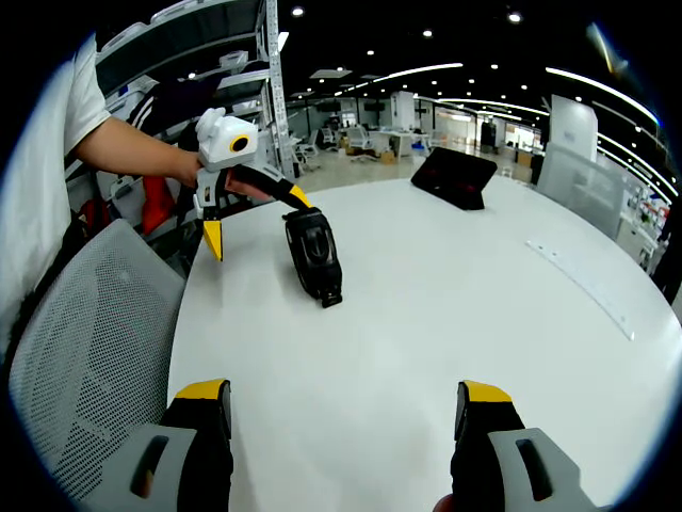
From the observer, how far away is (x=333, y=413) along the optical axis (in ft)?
0.49

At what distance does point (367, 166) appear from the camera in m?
3.67

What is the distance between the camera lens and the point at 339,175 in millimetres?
3369

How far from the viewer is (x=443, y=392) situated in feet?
0.51

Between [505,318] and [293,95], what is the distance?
19.325ft

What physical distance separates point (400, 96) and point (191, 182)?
564.6 cm

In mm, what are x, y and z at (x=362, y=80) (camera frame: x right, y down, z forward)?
(448, -4520, 3923)

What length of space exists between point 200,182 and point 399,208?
36.8 centimetres

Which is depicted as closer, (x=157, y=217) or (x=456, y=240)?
(x=456, y=240)

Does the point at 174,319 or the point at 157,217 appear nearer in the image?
the point at 174,319

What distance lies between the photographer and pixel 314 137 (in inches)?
179.08

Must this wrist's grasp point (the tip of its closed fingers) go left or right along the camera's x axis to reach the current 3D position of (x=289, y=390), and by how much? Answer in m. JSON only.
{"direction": "left", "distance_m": 0.050}

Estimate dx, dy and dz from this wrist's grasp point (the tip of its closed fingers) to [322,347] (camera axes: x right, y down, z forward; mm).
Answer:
(-24, 9, 77)

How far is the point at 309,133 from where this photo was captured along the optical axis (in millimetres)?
4645

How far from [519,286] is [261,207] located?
1.859ft

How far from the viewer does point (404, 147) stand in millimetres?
3988

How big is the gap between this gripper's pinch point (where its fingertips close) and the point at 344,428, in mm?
58

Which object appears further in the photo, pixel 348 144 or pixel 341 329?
pixel 348 144

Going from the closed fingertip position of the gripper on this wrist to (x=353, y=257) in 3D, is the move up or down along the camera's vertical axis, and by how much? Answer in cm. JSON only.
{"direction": "up", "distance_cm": 8.1}

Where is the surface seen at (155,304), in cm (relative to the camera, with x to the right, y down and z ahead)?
(-26.7, 4.7, 23.4)

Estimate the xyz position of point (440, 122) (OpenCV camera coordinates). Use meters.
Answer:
(2.312, -3.566, 4.175)

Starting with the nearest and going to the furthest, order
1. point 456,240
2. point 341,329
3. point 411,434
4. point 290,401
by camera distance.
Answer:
point 411,434 → point 290,401 → point 341,329 → point 456,240

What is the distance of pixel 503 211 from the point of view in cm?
43.2

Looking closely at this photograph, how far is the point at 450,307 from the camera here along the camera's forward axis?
22.8cm

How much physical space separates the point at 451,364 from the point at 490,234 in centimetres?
29.0

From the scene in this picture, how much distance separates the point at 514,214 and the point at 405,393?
50.3 centimetres

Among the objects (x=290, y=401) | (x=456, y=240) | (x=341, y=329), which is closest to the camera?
(x=290, y=401)
